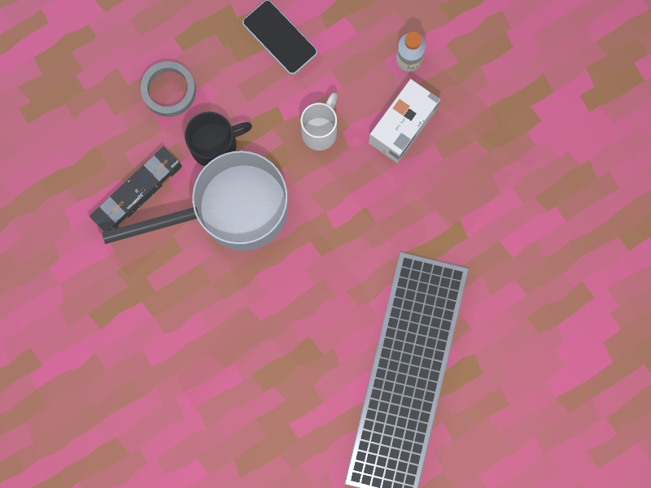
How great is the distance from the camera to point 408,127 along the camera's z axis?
205.0 centimetres

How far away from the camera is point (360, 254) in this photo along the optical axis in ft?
6.833

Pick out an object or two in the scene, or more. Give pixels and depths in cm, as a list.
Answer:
- phone [280, 37]: 214.1 cm

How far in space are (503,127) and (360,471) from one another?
2.276 feet

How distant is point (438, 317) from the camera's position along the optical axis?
6.725 ft

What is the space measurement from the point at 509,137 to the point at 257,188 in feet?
1.586

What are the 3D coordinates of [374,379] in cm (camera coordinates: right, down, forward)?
(8.9, 24.6, 203.3)

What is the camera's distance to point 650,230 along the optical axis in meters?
2.088

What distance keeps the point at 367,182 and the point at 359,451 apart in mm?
497

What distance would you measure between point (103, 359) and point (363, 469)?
0.513 m

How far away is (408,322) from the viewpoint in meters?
2.049

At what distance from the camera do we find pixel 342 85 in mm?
2134

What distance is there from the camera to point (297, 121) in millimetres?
2124

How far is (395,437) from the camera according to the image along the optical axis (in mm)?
2016

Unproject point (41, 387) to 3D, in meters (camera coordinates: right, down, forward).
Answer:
(-0.519, 0.262, 2.047)
